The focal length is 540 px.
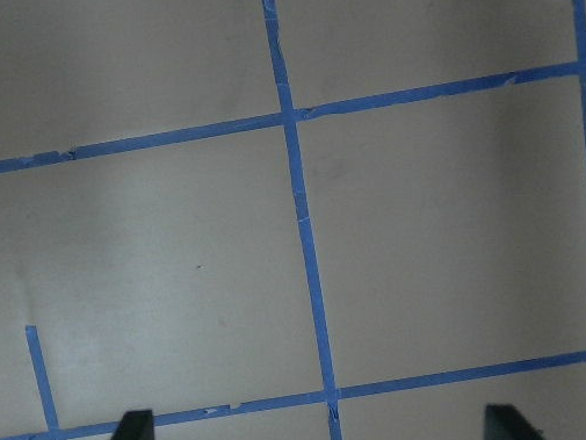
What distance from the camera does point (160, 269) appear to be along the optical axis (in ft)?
1.488

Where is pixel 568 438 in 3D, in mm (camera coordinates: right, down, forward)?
(242, 192, 480)

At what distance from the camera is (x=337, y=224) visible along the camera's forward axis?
0.450 m

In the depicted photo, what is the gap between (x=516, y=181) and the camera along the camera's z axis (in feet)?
1.469

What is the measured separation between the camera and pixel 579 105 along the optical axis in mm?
440

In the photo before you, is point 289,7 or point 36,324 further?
point 36,324

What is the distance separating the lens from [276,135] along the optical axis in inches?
17.31

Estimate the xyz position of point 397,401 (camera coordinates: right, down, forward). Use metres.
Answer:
(0.091, 0.158, 0.473)

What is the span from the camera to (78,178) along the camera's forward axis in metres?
0.442

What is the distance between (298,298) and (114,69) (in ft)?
0.793

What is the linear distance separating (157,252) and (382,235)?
189 mm

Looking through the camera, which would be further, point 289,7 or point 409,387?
point 409,387

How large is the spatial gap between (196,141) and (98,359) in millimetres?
208

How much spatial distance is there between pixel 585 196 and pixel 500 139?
0.281 feet

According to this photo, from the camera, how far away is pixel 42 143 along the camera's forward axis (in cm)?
43.8

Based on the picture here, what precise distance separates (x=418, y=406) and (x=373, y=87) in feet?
0.904

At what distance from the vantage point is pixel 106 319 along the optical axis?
1.504 ft

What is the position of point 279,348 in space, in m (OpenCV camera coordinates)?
(-0.012, 0.111, 0.464)

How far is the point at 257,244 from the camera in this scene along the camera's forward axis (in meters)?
0.452

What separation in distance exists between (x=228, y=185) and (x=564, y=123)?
0.906 ft

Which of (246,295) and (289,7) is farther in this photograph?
(246,295)
